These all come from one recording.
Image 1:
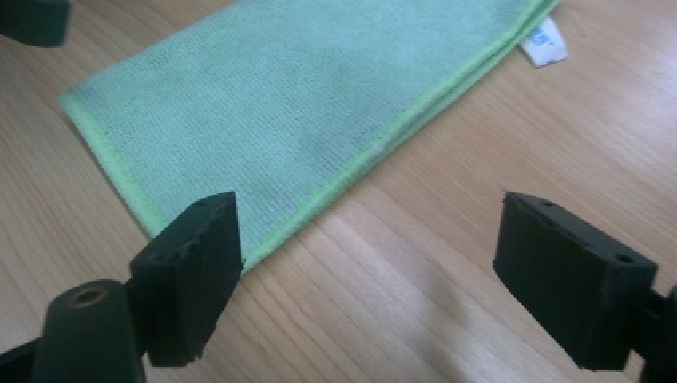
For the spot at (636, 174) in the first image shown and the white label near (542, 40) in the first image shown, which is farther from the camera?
white label near (542, 40) in the first image shown
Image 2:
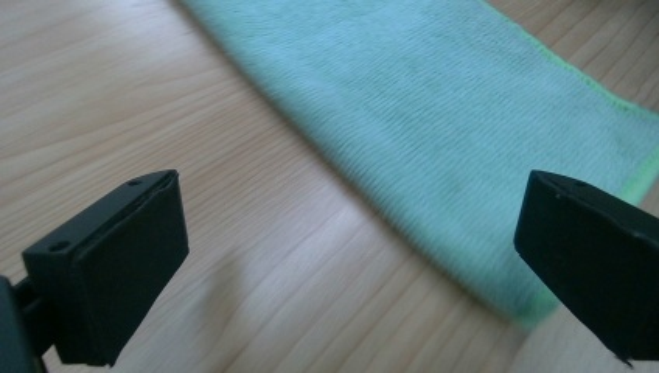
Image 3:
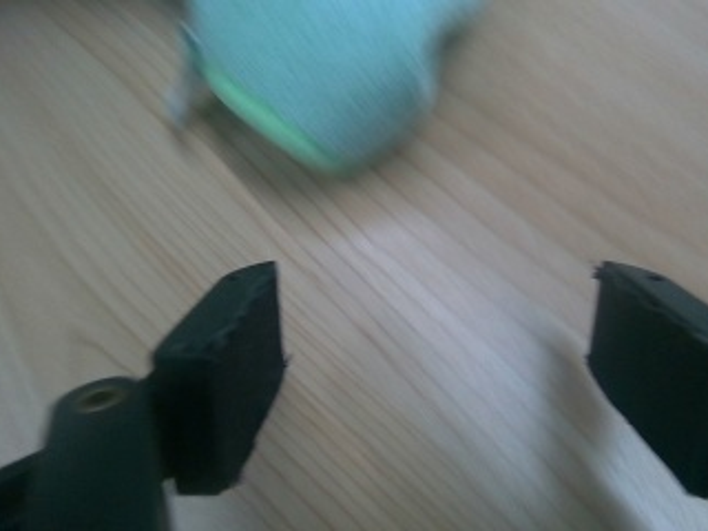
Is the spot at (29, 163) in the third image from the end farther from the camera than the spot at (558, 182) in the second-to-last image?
Yes
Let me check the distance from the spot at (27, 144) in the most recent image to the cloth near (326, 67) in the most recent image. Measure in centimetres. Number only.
11.4
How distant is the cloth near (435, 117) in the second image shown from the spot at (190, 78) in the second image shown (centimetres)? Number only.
11.4
